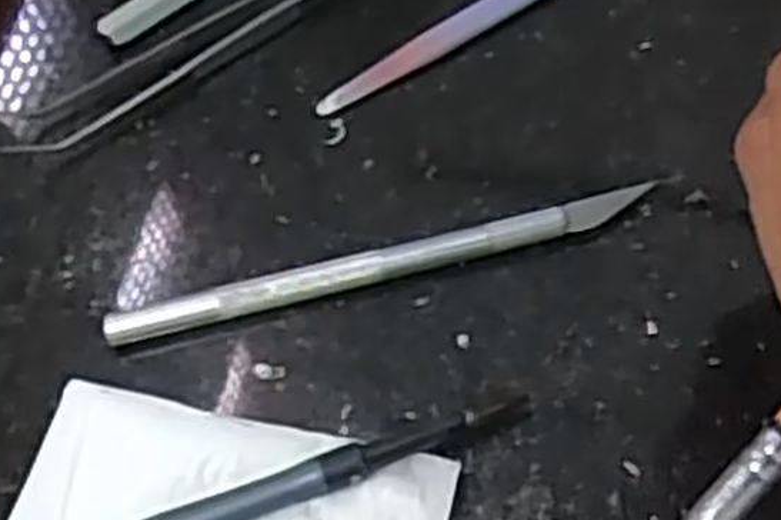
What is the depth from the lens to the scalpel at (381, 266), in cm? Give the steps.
Edge pixels: (102, 335), (639, 201)
Physical size across the view ≈ 13.8 cm
Apparent size = √((639 - 102)² + (335 - 201)²) = 553 px
Focal length ≈ 1130 px
Distance from the camera = focal length · physical size / apparent size = 1130 · 13.8 / 553 = 28.2 cm
